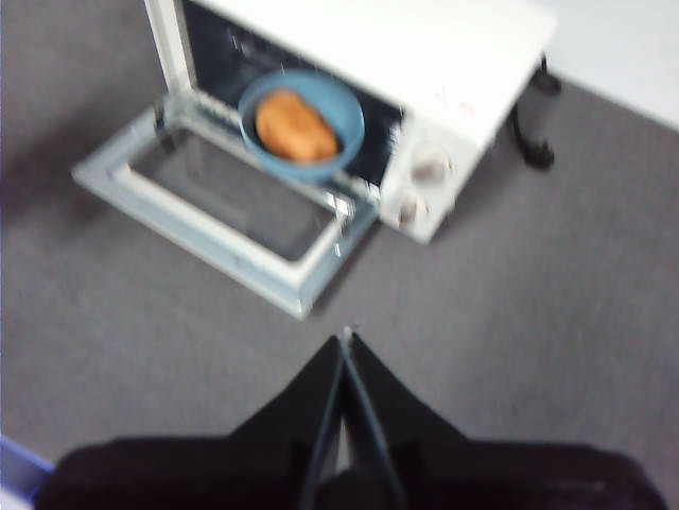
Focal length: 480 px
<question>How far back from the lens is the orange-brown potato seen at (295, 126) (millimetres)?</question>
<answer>approximately 450 millimetres</answer>
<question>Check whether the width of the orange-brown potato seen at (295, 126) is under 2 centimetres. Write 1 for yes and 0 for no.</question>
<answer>0</answer>
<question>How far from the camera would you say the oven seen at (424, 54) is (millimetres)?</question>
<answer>approximately 424 millimetres</answer>
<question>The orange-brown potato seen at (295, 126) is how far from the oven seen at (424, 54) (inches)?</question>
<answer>approximately 5.2 inches</answer>
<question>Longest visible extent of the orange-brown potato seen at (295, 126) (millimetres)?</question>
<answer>approximately 86 millimetres</answer>
